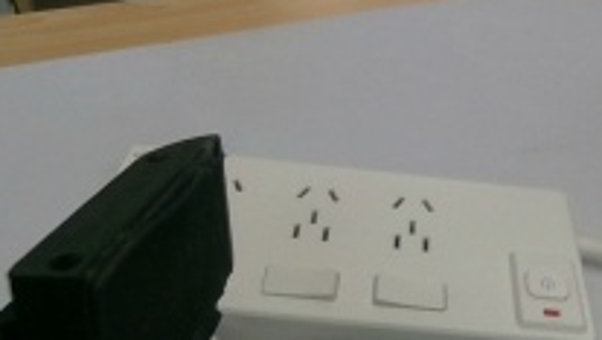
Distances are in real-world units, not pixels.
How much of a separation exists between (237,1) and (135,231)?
1.486 ft

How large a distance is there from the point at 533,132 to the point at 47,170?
0.877 ft

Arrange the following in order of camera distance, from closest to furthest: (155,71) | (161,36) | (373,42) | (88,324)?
(88,324) → (155,71) → (373,42) → (161,36)

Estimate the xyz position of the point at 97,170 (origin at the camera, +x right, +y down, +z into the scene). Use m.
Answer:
(-0.101, -0.001, 0.345)

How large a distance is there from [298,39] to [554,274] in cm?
24.6

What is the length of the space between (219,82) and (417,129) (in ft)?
0.41

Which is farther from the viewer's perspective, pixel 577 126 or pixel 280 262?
pixel 577 126

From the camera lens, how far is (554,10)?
0.47 m

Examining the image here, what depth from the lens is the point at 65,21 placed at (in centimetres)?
47.9

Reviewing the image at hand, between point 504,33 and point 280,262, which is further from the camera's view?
point 504,33

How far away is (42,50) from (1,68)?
53 millimetres

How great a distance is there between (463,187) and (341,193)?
59mm

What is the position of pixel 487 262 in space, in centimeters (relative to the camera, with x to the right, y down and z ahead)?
(8.1, 4.1, 26.7)

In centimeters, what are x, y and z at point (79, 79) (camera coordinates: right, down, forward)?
(-12.7, -5.4, 39.8)

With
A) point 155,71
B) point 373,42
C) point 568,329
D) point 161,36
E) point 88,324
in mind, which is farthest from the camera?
point 161,36

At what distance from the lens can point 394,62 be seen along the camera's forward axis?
0.42 m

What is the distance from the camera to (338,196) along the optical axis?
29.5 centimetres

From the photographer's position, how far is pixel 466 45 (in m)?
0.43

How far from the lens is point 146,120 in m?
0.37

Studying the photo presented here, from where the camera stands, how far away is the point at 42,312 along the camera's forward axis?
0.230 feet

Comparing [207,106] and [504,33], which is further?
[504,33]

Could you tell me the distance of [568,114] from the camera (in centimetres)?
38.0

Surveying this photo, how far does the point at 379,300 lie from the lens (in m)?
0.25
